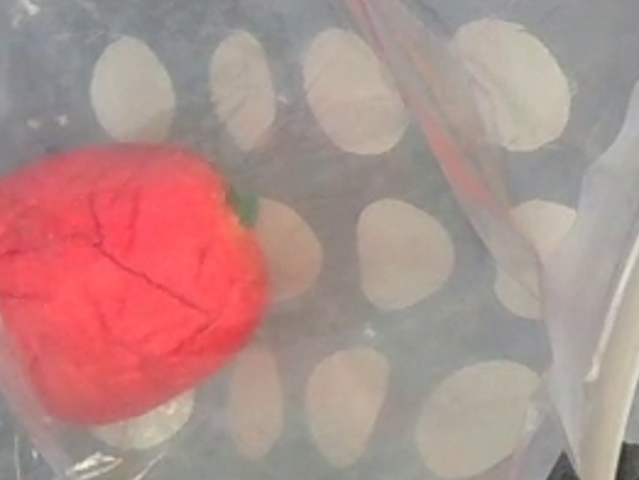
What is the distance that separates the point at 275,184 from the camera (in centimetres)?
30.8

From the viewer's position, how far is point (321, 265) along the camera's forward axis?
30.0cm

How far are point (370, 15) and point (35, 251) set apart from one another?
107mm

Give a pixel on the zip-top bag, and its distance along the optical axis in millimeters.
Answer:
[375,89], 307 millimeters

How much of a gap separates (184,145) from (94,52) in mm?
37

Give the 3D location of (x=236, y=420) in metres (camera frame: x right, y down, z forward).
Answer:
(-0.021, 0.049, 0.299)

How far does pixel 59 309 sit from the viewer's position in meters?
0.293

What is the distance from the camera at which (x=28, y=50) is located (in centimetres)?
33.0

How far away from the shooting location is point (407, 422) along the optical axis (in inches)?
10.70

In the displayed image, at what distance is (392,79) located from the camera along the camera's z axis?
1.005ft

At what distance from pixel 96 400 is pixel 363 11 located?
12.8 centimetres

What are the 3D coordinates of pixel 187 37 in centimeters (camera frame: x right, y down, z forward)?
(-3.4, -5.6, 32.7)

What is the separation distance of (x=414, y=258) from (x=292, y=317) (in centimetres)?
3.7

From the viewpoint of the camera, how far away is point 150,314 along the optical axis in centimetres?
28.8

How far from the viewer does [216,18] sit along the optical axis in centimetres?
32.6
